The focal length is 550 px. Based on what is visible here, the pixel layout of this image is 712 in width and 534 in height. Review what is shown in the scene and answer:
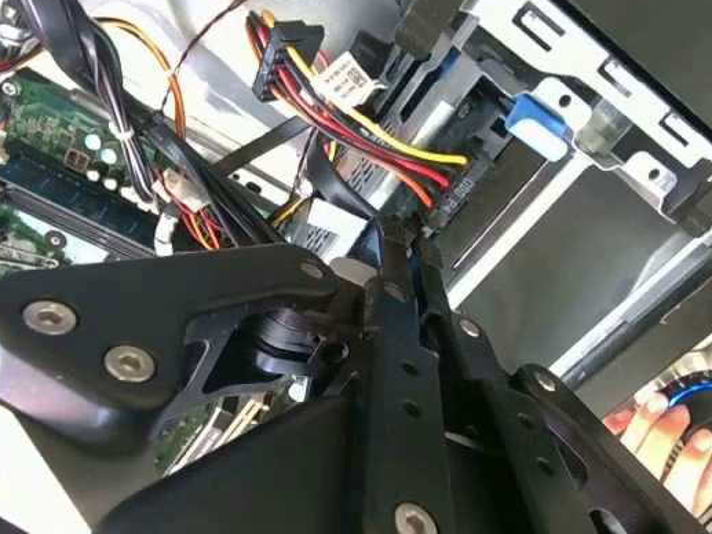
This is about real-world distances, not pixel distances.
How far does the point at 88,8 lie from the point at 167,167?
91 mm

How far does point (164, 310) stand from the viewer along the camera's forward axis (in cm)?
8.1

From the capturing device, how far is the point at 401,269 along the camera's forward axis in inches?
5.26

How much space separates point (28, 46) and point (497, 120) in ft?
0.702

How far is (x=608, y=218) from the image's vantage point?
214 millimetres

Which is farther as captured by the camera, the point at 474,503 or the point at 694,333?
the point at 694,333

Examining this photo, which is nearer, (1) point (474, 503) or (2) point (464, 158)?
(1) point (474, 503)

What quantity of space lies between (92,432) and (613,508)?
8.6cm

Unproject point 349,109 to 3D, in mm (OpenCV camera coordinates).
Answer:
(-2, -44, 153)

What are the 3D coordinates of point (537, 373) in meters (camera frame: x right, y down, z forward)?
(0.040, 0.023, 0.118)

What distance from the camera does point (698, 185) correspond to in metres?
0.146

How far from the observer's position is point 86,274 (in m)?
0.080

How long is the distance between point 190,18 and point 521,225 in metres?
0.201

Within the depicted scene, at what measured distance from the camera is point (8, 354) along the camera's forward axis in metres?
0.064

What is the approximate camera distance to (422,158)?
0.494 ft

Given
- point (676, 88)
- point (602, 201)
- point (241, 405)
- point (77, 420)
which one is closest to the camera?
point (77, 420)

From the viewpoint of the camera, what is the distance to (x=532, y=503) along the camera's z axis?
0.073m

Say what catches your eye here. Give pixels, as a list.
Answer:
- black disk wire connector (452, 189)
